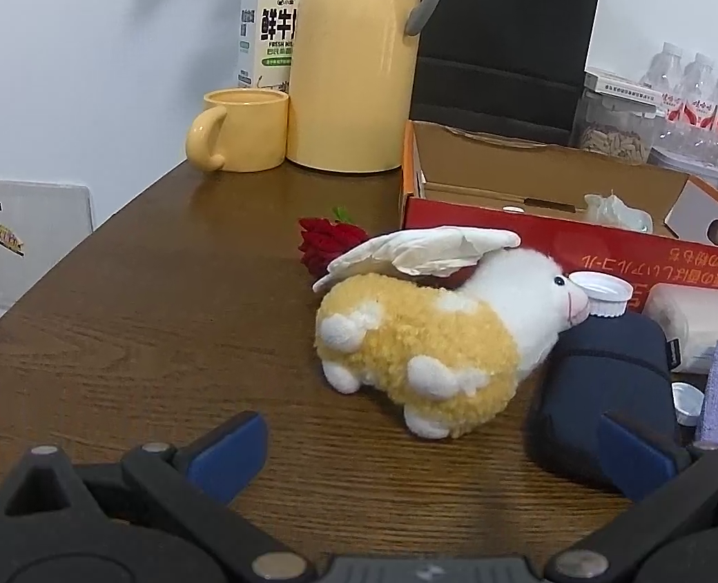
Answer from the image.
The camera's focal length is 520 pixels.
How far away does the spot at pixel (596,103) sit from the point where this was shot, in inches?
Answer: Close to 22.8 inches.
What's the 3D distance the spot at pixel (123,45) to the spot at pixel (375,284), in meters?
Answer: Just about 0.771 meters.
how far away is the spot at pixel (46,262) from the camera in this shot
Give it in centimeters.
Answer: Approximately 96.7 centimeters.
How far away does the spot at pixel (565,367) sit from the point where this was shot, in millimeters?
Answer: Roughly 242 millimeters.
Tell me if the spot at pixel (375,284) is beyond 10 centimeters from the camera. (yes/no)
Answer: Yes.
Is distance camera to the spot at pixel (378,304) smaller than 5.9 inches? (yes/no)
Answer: No.
